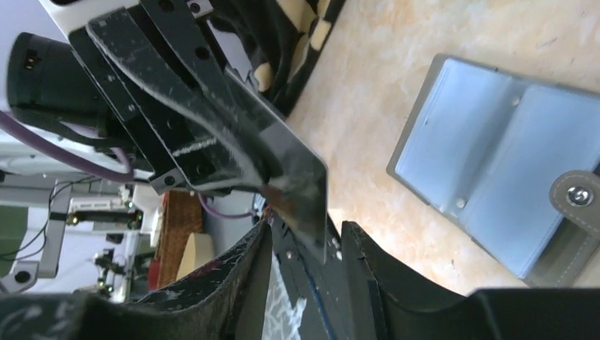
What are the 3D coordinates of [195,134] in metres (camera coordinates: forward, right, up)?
(0.201, -0.058, 0.020)

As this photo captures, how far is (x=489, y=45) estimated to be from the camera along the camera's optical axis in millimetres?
238

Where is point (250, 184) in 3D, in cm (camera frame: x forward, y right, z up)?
(16.3, -2.2, -0.7)

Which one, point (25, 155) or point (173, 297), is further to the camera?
point (25, 155)

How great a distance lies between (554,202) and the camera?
6.17 inches

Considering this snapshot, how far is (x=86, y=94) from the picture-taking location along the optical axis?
9.94 inches

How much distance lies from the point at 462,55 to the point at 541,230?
0.144m

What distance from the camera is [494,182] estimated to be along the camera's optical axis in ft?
0.681

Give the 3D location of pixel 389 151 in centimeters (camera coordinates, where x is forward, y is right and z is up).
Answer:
(31.7, 8.1, 1.7)

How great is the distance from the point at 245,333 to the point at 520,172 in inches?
6.98

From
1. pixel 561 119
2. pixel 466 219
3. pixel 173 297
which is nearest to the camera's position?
pixel 173 297

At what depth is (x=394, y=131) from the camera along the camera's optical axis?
0.314 meters

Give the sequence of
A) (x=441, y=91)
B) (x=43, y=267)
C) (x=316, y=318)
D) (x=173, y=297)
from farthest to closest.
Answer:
(x=43, y=267)
(x=316, y=318)
(x=441, y=91)
(x=173, y=297)

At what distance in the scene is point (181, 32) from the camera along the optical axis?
18.5 centimetres

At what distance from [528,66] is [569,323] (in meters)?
0.227

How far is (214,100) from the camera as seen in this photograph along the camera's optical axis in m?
0.169

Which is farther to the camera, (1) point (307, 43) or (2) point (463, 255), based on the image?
(1) point (307, 43)

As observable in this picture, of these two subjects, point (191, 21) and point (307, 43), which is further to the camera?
point (307, 43)

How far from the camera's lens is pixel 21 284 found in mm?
717

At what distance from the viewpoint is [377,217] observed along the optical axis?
317mm

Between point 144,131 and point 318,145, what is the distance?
0.256 meters

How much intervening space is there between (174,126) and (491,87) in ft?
0.638

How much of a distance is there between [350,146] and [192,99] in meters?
0.228
